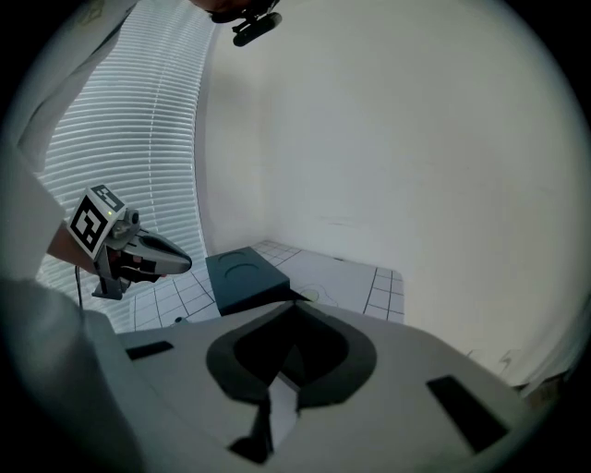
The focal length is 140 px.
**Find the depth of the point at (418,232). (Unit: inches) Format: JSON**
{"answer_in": 12.8}

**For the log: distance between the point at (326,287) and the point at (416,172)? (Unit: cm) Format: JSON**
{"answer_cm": 40.1}

